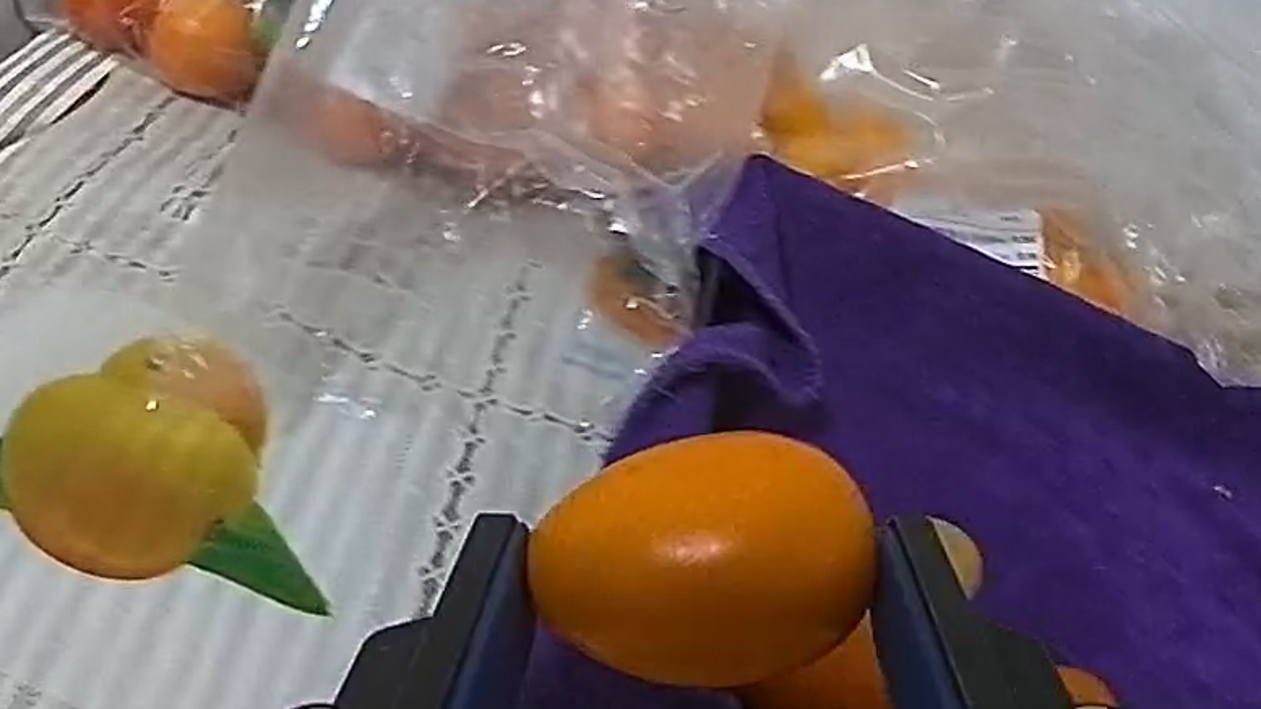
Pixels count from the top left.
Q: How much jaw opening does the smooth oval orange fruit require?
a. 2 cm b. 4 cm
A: b. 4 cm
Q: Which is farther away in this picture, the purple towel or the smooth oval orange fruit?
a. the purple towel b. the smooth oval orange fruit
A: a. the purple towel
